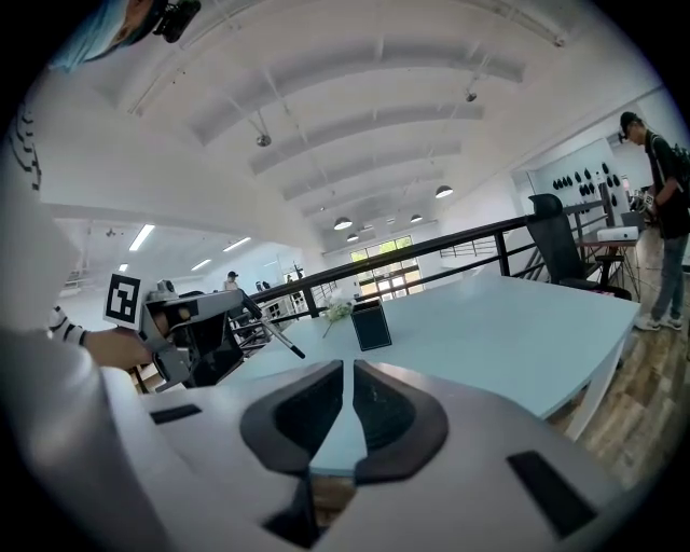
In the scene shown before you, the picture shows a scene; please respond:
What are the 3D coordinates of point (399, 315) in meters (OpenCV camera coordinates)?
(0.222, 0.154, 0.665)

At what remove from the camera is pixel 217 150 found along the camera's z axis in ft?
6.903

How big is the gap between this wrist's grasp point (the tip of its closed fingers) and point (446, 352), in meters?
0.351

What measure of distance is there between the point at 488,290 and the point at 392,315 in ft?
1.452

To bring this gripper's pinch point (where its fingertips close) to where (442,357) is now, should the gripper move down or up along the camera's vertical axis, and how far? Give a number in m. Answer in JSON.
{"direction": "down", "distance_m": 0.125}

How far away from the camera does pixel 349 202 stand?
5703mm

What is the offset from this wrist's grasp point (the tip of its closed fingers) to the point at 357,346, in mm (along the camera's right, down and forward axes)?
(40, 164, 395)

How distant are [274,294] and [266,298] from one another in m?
0.082

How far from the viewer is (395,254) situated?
99.3cm

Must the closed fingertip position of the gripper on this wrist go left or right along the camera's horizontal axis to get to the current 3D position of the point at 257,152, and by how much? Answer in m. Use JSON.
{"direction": "left", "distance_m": 1.908}

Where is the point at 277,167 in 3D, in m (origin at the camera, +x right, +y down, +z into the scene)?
(-1.709, -2.744, 3.366)

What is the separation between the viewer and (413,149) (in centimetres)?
381.1

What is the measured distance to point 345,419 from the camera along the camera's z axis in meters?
0.235

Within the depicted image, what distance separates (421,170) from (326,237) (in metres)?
4.798

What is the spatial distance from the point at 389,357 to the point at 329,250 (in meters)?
7.523

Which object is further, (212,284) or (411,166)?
(212,284)

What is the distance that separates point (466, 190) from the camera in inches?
177.05

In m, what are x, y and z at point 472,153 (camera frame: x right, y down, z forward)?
(3.759, -3.767, 3.421)

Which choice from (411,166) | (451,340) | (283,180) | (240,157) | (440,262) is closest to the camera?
(451,340)

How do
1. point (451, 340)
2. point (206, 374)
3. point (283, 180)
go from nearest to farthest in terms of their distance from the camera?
point (451, 340) < point (206, 374) < point (283, 180)

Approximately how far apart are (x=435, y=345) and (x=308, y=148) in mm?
4231

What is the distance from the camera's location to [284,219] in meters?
4.801

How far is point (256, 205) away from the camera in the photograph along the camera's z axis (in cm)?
349.2

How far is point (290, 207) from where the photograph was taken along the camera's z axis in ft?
17.213

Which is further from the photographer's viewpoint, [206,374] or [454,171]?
[454,171]

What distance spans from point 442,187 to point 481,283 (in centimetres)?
468.0

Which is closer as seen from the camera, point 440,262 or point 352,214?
point 352,214
